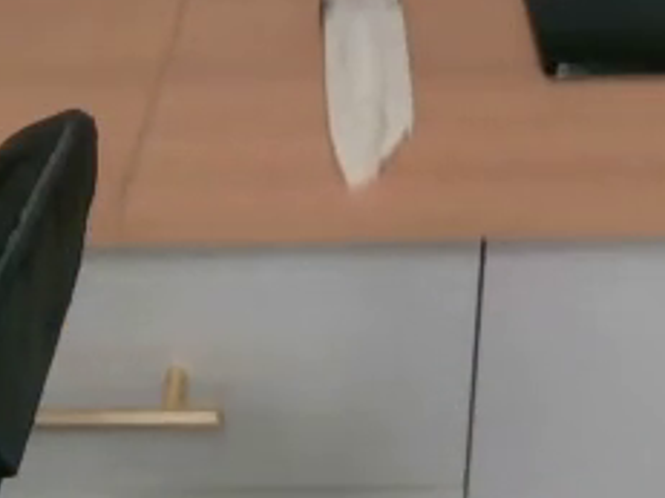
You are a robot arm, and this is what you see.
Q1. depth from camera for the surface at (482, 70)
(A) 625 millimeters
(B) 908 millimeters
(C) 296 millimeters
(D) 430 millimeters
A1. D

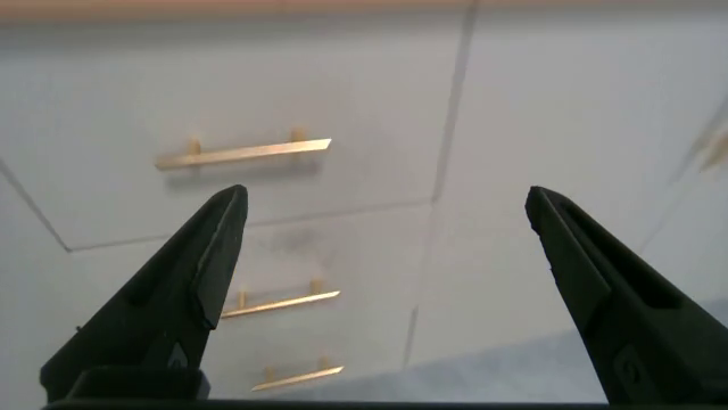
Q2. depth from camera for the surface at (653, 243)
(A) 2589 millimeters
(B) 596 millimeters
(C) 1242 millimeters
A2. B

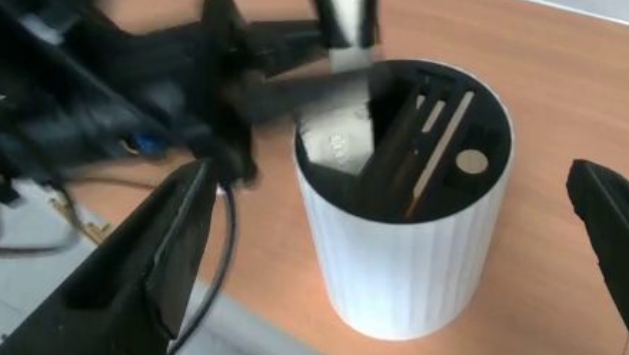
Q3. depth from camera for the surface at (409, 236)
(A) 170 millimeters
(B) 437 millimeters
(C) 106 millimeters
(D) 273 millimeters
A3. D

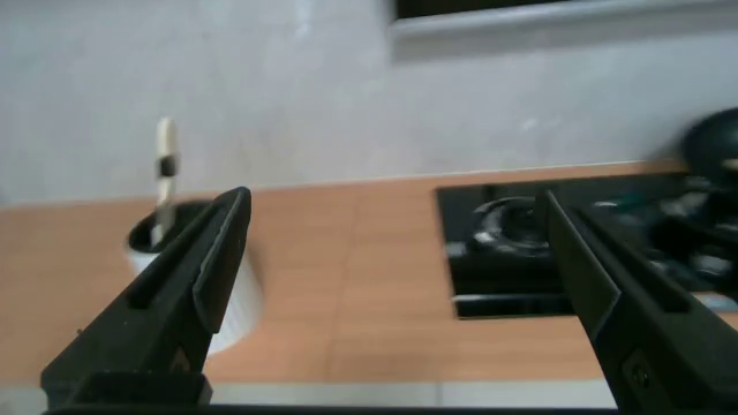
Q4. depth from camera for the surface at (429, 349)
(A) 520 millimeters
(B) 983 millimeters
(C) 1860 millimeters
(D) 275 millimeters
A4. A

